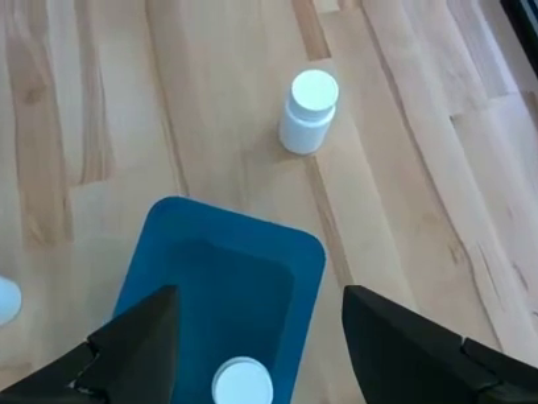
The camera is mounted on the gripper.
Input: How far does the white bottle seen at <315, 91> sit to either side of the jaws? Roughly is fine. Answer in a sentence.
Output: The side-to-side move that centers the gripper on the white bottle seen at <315, 91> is 5 cm to the right.
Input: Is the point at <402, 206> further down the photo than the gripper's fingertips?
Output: No.
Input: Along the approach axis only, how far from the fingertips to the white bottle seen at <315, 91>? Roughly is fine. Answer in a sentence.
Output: In the pointing direction, the distance still to close between the jaws and the white bottle seen at <315, 91> is 25 cm.
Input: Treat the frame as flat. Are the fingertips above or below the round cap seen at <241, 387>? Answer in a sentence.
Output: The fingertips appear above the round cap seen at <241, 387> in the frame.
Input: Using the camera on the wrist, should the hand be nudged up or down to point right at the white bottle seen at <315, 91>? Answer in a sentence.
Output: Aiming the end effector at the white bottle seen at <315, 91> requires, in the camera image, a move up.
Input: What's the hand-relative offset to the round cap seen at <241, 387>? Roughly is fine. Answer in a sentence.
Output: The three-part move needed to put the fingertips on the round cap seen at <241, 387> is 0 cm to the left, 12 cm down and 11 cm forward.
